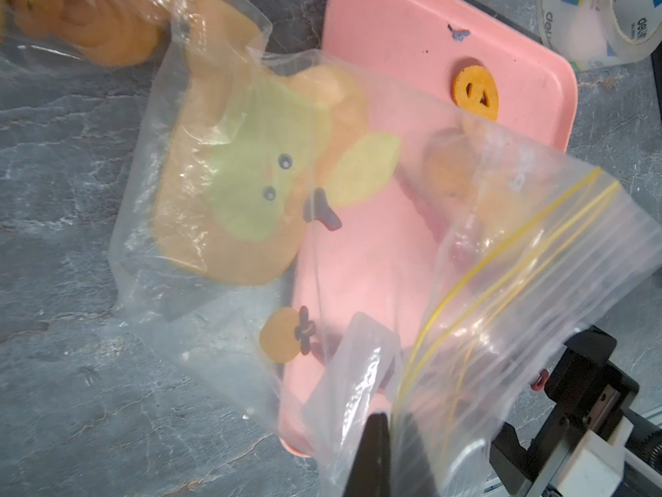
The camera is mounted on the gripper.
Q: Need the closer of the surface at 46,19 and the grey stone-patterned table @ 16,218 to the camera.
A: surface at 46,19
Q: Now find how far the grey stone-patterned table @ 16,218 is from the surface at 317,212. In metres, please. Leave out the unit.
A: 0.137
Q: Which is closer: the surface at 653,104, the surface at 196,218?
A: surface at 196,218
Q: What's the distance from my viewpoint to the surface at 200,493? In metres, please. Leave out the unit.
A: 0.244
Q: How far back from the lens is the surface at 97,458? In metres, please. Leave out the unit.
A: 0.216
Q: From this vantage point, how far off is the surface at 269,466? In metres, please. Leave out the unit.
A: 0.257
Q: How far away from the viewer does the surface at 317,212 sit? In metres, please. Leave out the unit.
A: 0.207
